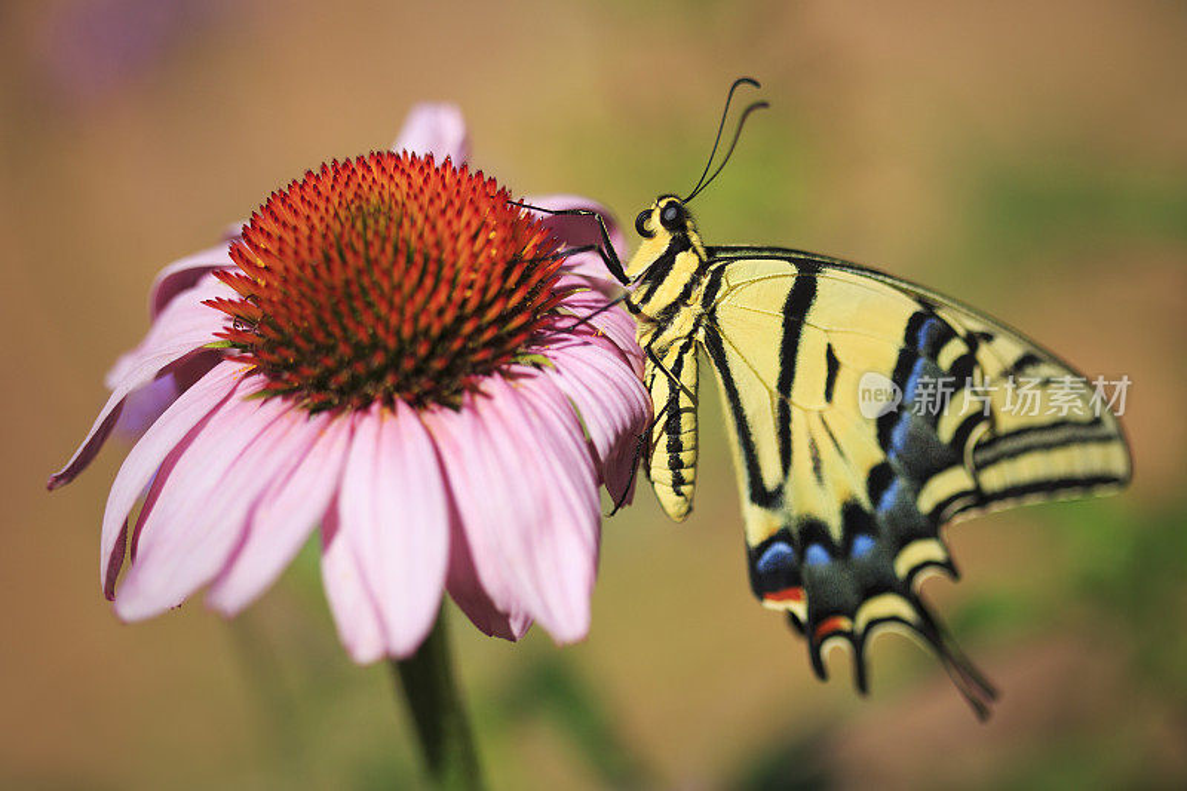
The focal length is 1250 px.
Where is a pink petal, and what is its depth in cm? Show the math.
Position in the image: (525, 499)
Edge pixels: (493, 377), (561, 638)
Apparent size = √((561 − 493)² + (638 − 377)²) = 270 px
Physical size ≈ 2.4 cm
Distance = focal length × physical size ÷ apparent size = 1250 × 2.4 ÷ 270 = 11.1 cm
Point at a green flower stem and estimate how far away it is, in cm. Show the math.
Position in the image: (439, 711)
Edge pixels: (442, 606), (457, 788)
Apparent size = √((457 − 442)² + (788 − 606)²) = 183 px
Physical size ≈ 1.8 cm
Distance = focal length × physical size ÷ apparent size = 1250 × 1.8 ÷ 183 = 12.3 cm
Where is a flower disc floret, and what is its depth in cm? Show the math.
Position in the image: (389, 282)
Edge pixels: (208, 303), (561, 261)
Apparent size = √((561 − 208)² + (303 − 261)²) = 355 px
Physical size ≈ 3.6 cm
Distance = focal length × physical size ÷ apparent size = 1250 × 3.6 ÷ 355 = 12.7 cm
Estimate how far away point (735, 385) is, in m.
0.150
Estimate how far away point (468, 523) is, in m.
0.111
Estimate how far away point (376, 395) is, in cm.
12.0
